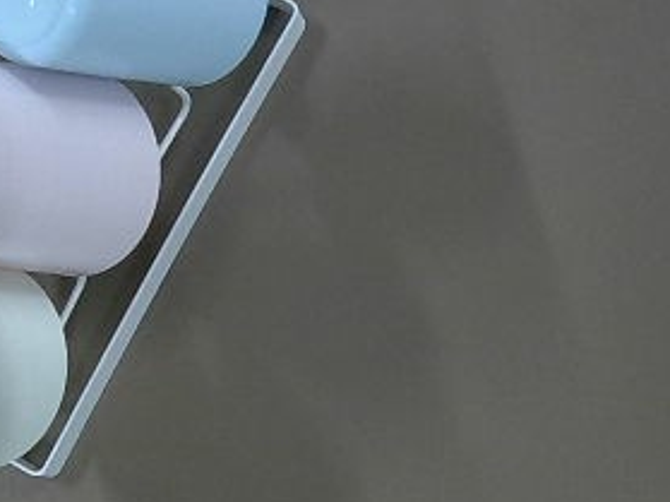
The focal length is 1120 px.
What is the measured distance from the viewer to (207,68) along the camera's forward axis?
39.9 centimetres

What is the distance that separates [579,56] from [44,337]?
24.2 cm

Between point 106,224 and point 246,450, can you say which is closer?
point 106,224

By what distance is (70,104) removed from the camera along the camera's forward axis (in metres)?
0.365

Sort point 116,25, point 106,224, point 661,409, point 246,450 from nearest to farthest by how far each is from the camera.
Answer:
point 116,25 → point 106,224 → point 661,409 → point 246,450

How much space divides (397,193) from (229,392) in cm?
10.8

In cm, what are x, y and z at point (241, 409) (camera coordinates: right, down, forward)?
(-3.9, 6.5, 45.8)

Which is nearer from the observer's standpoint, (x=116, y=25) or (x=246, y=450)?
(x=116, y=25)

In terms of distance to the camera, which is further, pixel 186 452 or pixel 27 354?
pixel 186 452

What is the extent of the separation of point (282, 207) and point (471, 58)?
0.327 feet

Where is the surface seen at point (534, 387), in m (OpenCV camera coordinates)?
(0.078, 0.054, 0.436)

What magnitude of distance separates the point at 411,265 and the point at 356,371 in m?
0.049

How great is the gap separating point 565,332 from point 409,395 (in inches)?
2.61

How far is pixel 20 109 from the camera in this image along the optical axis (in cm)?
34.7

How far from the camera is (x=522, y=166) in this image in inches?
18.05

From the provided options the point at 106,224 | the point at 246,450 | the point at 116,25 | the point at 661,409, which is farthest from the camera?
the point at 246,450

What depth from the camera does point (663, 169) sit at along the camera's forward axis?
446 millimetres

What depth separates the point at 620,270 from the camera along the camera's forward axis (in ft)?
1.444

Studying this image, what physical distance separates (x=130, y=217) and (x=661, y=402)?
0.210m

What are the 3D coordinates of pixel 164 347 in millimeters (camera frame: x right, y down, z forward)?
(-72, 41, 471)

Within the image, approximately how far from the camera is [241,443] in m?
0.454

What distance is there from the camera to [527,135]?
46.1cm

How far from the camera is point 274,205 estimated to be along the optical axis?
1.563 feet
